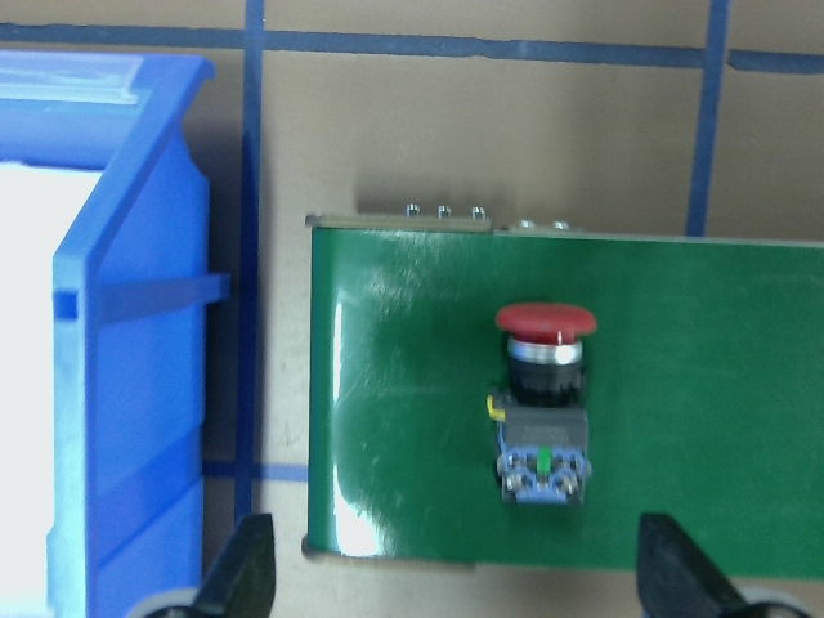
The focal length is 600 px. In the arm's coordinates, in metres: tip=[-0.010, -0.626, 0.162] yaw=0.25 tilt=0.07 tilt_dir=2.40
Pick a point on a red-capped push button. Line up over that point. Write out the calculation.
Red-capped push button: at (533, 322)
Going straight down, the gripper lands at: (454, 427)
Error right in the picture: about 0.034 m
Error up in the picture: about 0.047 m
Picture right, in the arm's axes = (cos(yaw), sin(yaw)) = (cos(0.25), sin(0.25)) = (0.969, 0.247)
Picture up, in the arm's axes = (-sin(yaw), cos(yaw)) = (-0.247, 0.969)
Move = error right * picture right + error up * picture up = 0.034 * (0.969, 0.247) + 0.047 * (-0.247, 0.969) = (0.021, 0.054) m
Target = tip + move = (-0.010, -0.626) + (0.021, 0.054) = (0.011, -0.572) m
Length of the move = sqrt(0.021^2 + 0.054^2) = 0.058 m
Lined up before the move (within 0.02 m)? 0.058 >= 0.02, so no
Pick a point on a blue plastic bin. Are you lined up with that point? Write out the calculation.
Blue plastic bin: at (133, 282)
Going straight down, the gripper lands at: (454, 427)
Error right in the picture: about -0.120 m
Error up in the picture: about 0.067 m
Picture right, in the arm's axes = (cos(yaw), sin(yaw)) = (cos(0.25), sin(0.25)) = (0.969, 0.247)
Picture up, in the arm's axes = (-sin(yaw), cos(yaw)) = (-0.247, 0.969)
Move = error right * picture right + error up * picture up = -0.120 * (0.969, 0.247) + 0.067 * (-0.247, 0.969) = (-0.133, 0.035) m
Target = tip + move = (-0.010, -0.626) + (-0.133, 0.035) = (-0.143, -0.591) m
Length of the move = sqrt((-0.133)^2 + 0.035^2) = 0.138 m
Lined up (within 0.02 m)? 0.138 >= 0.02, so no
